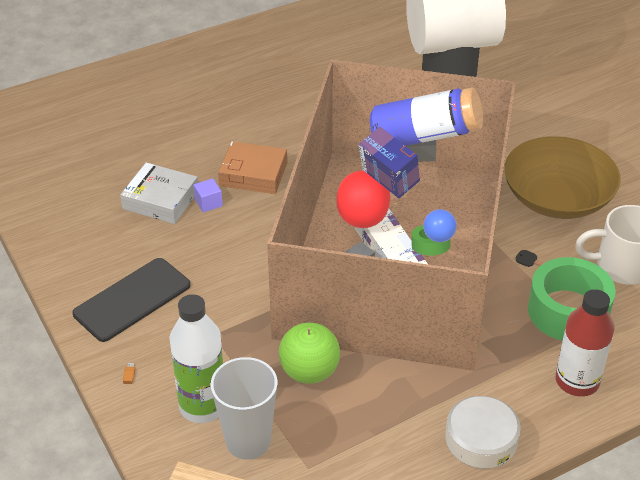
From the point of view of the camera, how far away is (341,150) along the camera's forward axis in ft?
5.746

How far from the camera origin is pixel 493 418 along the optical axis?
53.65 inches

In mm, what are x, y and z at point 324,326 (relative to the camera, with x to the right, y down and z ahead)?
(6, 106, 1436)

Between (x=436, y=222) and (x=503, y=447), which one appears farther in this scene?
(x=436, y=222)

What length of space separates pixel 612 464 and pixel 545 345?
910 mm

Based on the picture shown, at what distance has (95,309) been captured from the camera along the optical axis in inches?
59.99

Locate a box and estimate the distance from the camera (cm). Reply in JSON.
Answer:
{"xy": [253, 167], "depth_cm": 169.8}

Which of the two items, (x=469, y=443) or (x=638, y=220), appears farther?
(x=638, y=220)

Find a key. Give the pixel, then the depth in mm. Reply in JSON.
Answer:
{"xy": [527, 258], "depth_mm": 1598}

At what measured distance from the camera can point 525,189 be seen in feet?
5.559

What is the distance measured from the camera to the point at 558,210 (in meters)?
1.602

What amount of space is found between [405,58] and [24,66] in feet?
5.380

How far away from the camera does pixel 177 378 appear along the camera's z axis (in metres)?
1.361

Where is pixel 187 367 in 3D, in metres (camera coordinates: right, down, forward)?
(-0.151, 0.145, 1.331)

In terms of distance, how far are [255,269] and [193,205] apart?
0.524 feet

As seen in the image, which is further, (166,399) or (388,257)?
(388,257)

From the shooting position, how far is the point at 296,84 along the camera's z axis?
1889 millimetres

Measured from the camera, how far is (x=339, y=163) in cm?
174.2

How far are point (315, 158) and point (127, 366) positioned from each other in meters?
0.389
